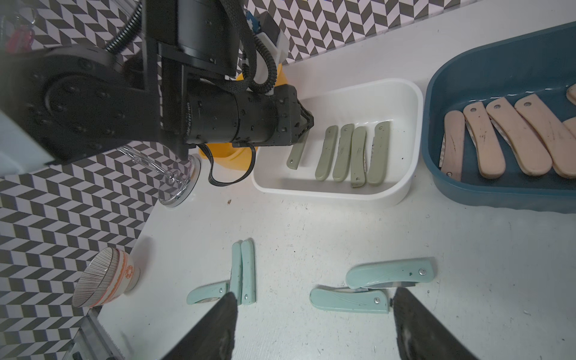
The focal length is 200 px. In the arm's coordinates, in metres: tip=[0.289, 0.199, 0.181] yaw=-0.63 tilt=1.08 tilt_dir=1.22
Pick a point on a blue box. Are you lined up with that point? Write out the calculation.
Blue box: at (467, 78)
Spot straight below the gripper: (371, 312)
Offset right in the picture ~ 0.159 m
Offset up in the picture ~ 0.227 m
Picture right, in the arm's axes = (cos(yaw), sin(yaw)) = (cos(-0.63), sin(-0.63)) = (0.808, -0.589)
Picture up, in the arm's axes = (-sin(yaw), cos(yaw)) = (0.589, 0.808)
Move = offset right * picture right + offset up * picture up = 0.159 * (0.808, -0.589) + 0.227 * (0.589, 0.808) = (0.262, 0.090) m
Goal = tip + move = (0.289, 0.199) + (0.262, 0.090) = (0.551, 0.289) m
Length of the move = sqrt(0.262**2 + 0.090**2) = 0.277 m
Lined up (within 0.02 m)? 0.277 >= 0.02, so no
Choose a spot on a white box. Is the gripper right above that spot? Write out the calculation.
White box: at (405, 125)
Spot straight below the gripper: (371, 312)
Offset right in the picture ~ 0.087 m
Offset up in the picture ~ 0.225 m
Picture right, in the arm's axes = (cos(yaw), sin(yaw)) = (cos(-0.63), sin(-0.63)) = (0.808, -0.589)
Picture up, in the arm's axes = (-sin(yaw), cos(yaw)) = (0.589, 0.808)
Move = offset right * picture right + offset up * picture up = 0.087 * (0.808, -0.589) + 0.225 * (0.589, 0.808) = (0.203, 0.131) m
Goal = tip + move = (0.289, 0.199) + (0.203, 0.131) = (0.492, 0.330) m
Length of the move = sqrt(0.203**2 + 0.131**2) = 0.242 m
Lined up (within 0.02 m)? 0.242 >= 0.02, so no
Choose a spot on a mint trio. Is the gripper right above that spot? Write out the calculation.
Mint trio: at (247, 271)
Spot straight below the gripper: (371, 312)
Offset right in the picture ~ -0.180 m
Offset up in the picture ~ 0.050 m
Picture right, in the arm's axes = (cos(yaw), sin(yaw)) = (cos(-0.63), sin(-0.63)) = (0.808, -0.589)
Picture up, in the arm's axes = (-sin(yaw), cos(yaw)) = (0.589, 0.808)
Move = offset right * picture right + offset up * picture up = -0.180 * (0.808, -0.589) + 0.050 * (0.589, 0.808) = (-0.116, 0.146) m
Goal = tip + move = (0.289, 0.199) + (-0.116, 0.146) = (0.173, 0.345) m
Length of the move = sqrt((-0.116)**2 + 0.146**2) = 0.186 m
Lined up (within 0.02 m)? 0.186 >= 0.02, so no
